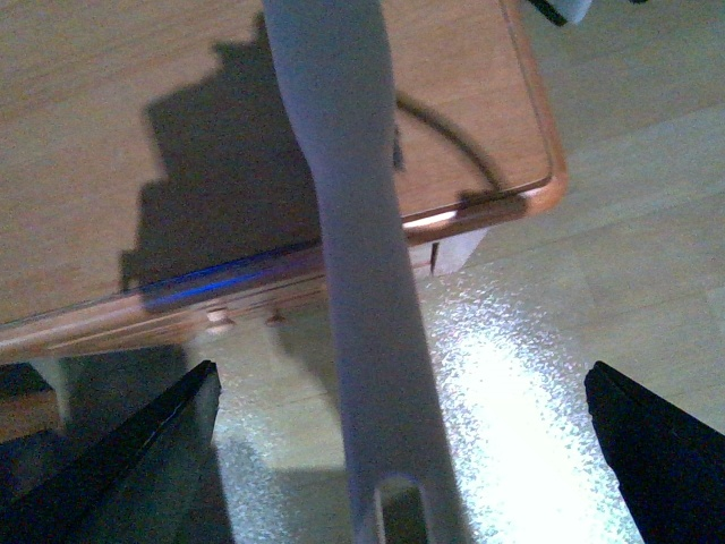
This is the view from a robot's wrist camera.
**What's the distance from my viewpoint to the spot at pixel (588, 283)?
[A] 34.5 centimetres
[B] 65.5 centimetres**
[B] 65.5 centimetres

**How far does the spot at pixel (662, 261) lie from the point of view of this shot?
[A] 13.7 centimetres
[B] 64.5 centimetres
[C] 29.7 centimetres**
[B] 64.5 centimetres

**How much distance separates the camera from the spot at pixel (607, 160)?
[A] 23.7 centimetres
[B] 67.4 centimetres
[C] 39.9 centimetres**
[B] 67.4 centimetres

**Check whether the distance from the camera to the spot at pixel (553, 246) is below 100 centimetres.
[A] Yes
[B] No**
[A] Yes

